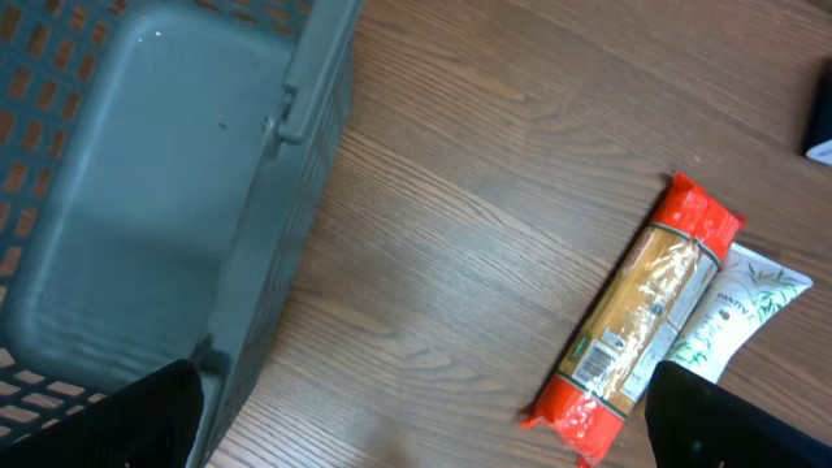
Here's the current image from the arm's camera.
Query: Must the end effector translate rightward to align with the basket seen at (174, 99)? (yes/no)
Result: no
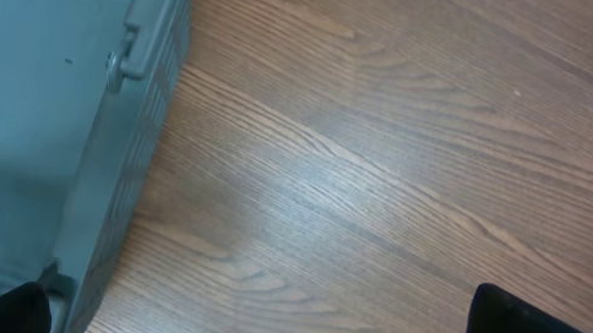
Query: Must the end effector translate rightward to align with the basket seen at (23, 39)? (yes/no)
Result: no
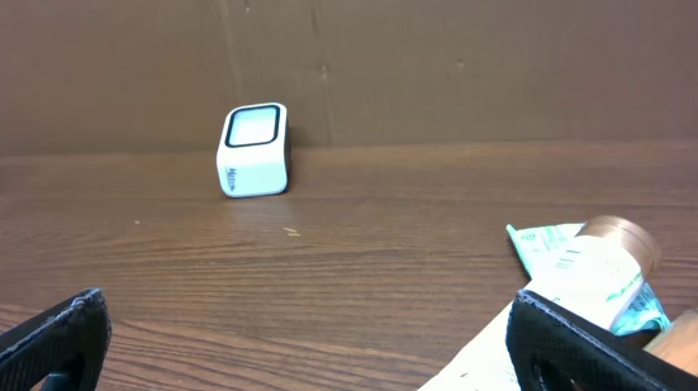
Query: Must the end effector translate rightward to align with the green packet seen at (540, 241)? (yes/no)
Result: yes
